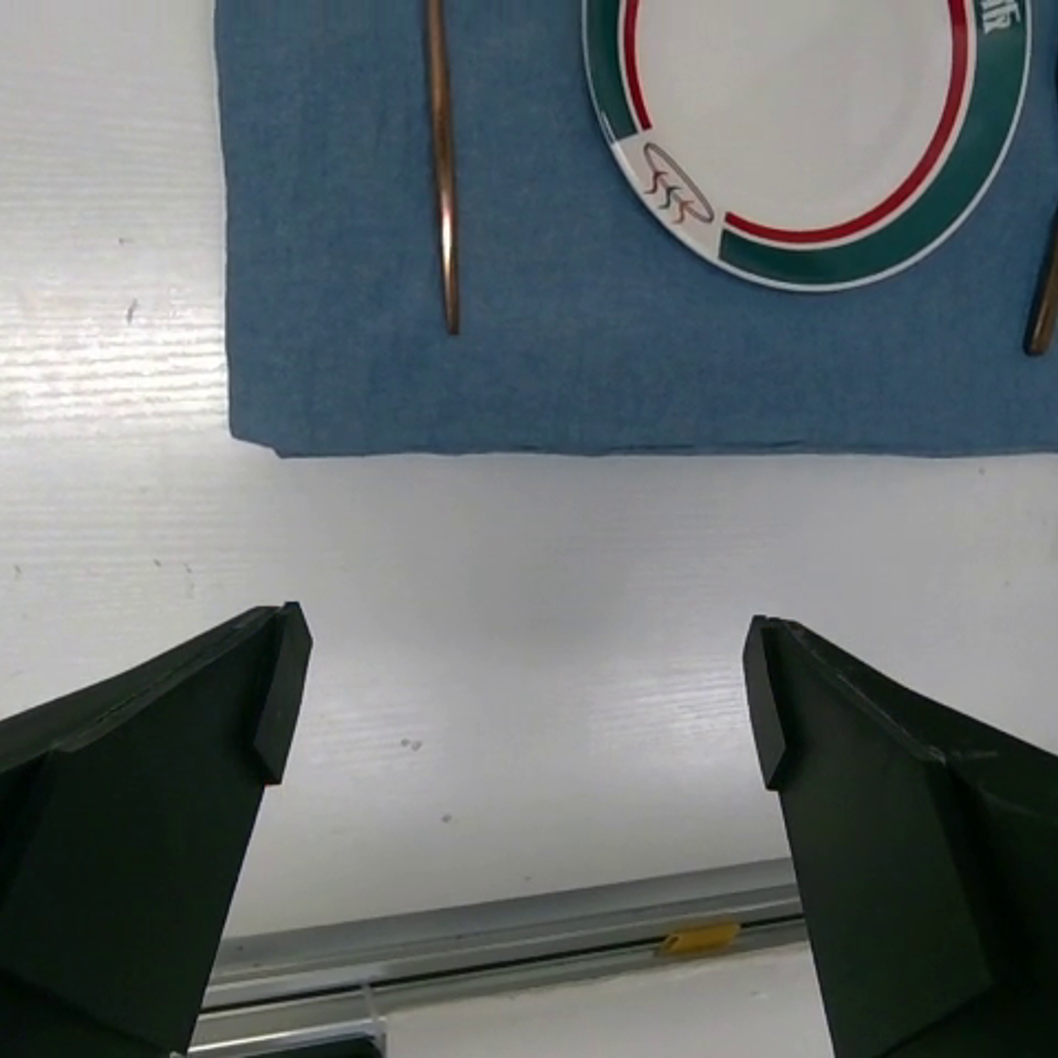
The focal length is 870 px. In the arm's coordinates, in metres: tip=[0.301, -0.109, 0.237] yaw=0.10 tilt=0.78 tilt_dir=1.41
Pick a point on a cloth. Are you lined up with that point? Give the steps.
Cloth: at (607, 340)
Where the gripper would land if it went straight down: (410, 506)
Error right in the image ≈ 0.081 m
Error up in the image ≈ 0.070 m
Image right, in the arm's axes = (cos(yaw), sin(yaw)) = (cos(0.10), sin(0.10)) = (0.995, 0.100)
Image up, in the arm's axes = (-sin(yaw), cos(yaw)) = (-0.100, 0.995)
Move = error right × image right + error up × image up = 0.081 × (0.995, 0.100) + 0.070 × (-0.100, 0.995) = (0.074, 0.078) m
Goal = tip + move = (0.301, -0.109) + (0.074, 0.078) = (0.375, -0.031) m
Distance to move = √(0.074² + 0.078²) = 0.108 m
Lined up (within 0.02 m)? 0.108 ≥ 0.02, so no
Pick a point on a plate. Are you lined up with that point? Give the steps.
Plate: at (812, 142)
Where the gripper would land if it went straight down: (410, 506)
Error right in the image ≈ 0.173 m
Error up in the image ≈ 0.158 m
Image right, in the arm's axes = (cos(yaw), sin(yaw)) = (cos(0.10), sin(0.10)) = (0.995, 0.100)
Image up, in the arm's axes = (-sin(yaw), cos(yaw)) = (-0.100, 0.995)
Move = error right × image right + error up × image up = 0.173 × (0.995, 0.100) + 0.158 × (-0.100, 0.995) = (0.156, 0.175) m
Goal = tip + move = (0.301, -0.109) + (0.156, 0.175) = (0.457, 0.066) m
Distance to move = √(0.156² + 0.175²) = 0.234 m
Lined up (within 0.02 m)? 0.234 ≥ 0.02, so no
